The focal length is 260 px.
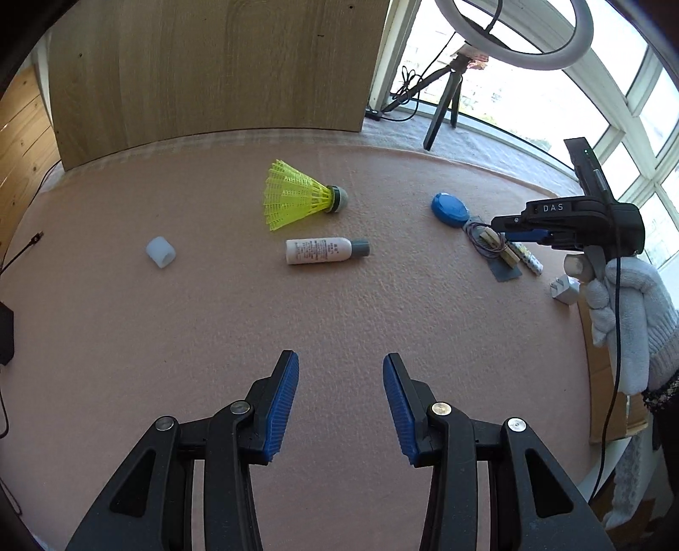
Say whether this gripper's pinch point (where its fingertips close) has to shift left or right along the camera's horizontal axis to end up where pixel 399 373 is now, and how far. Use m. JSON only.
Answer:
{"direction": "right", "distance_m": 0.024}

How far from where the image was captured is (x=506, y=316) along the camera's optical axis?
0.788 ft

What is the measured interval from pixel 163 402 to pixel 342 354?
14.4 centimetres

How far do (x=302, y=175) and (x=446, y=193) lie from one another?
0.208 meters

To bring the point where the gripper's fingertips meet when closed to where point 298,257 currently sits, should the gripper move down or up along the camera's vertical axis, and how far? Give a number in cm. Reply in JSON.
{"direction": "up", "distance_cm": 6.0}

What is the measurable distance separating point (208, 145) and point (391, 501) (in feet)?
1.450

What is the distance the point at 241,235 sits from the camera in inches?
8.91

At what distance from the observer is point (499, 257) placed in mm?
279

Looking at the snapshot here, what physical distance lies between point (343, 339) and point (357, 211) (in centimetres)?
13.8

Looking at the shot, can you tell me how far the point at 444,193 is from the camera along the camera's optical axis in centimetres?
29.5

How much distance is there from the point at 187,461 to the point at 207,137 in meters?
0.392

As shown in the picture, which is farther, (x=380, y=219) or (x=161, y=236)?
(x=380, y=219)

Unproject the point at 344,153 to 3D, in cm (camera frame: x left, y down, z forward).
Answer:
(-0.5, -18.2, 31.6)

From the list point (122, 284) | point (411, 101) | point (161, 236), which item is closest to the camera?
point (122, 284)

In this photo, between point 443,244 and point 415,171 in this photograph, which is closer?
point 443,244

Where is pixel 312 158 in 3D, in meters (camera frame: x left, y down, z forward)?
(0.036, -0.165, 0.299)

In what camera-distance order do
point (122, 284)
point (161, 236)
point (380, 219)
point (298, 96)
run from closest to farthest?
point (122, 284)
point (161, 236)
point (380, 219)
point (298, 96)

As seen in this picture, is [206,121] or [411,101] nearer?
[206,121]

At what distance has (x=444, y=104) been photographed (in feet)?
1.080

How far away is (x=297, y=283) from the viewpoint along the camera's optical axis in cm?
21.4

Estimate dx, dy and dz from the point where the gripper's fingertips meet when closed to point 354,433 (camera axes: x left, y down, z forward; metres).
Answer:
(-0.010, 0.068, 0.036)

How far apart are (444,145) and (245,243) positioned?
39.9 centimetres

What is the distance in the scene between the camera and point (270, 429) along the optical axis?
0.070 meters

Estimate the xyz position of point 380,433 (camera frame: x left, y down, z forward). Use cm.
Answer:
(-2.9, 10.6, 16.9)

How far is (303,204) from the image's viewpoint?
21.7cm

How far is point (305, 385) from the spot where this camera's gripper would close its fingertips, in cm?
6.3

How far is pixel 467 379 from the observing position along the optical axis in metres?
0.200
